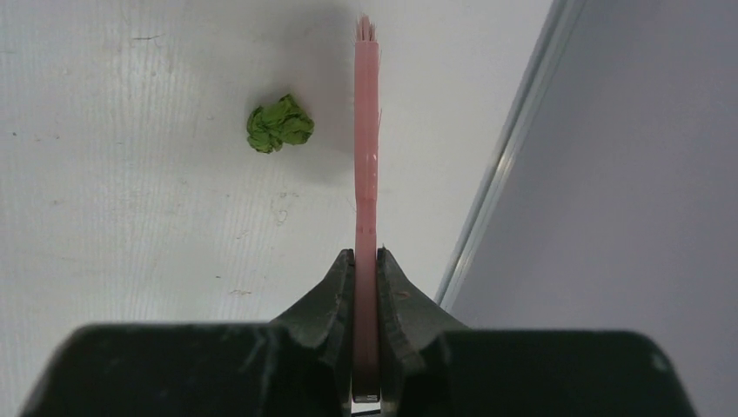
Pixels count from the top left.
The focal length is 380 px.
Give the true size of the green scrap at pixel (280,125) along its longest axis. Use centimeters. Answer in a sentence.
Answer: It comes to about 4.3 cm.
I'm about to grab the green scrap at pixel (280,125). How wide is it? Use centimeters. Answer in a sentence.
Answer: I'd estimate 2.7 cm.
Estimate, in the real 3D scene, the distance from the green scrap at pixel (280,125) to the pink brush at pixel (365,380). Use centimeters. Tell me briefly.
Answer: approx 19.2 cm
